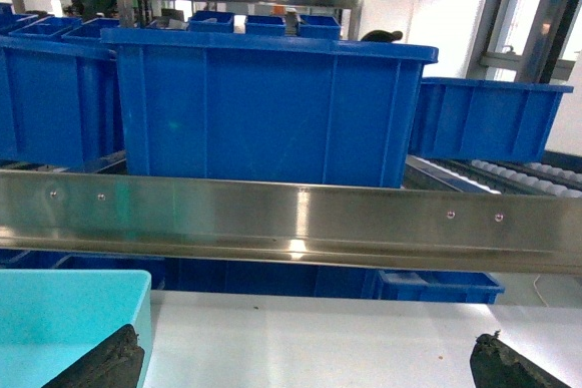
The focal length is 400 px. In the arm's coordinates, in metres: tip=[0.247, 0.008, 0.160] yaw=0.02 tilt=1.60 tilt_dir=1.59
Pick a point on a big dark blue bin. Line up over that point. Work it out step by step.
Big dark blue bin: pixel (261, 105)
Spot straight below the gripper: below the image
Gap right in the image ≈ -0.024 m
Gap up in the image ≈ 0.385 m
Image right, in the arm's axes = (cos(yaw), sin(yaw)) = (cos(0.02), sin(0.02)) = (1.000, 0.020)
Image up, in the arm's axes = (-sin(yaw), cos(yaw)) = (-0.020, 1.000)
Move = gap right · image right + gap up · image up = -0.024 · (1.000, 0.020) + 0.385 · (-0.020, 1.000) = (-0.032, 0.385) m
Goal = tip + move = (0.247, 0.008) + (-0.032, 0.385) = (0.215, 0.393) m
Length of the move = √((-0.032)² + 0.385²) = 0.386 m
Lined up already (within 0.02 m)? 0.386 ≥ 0.02, so no
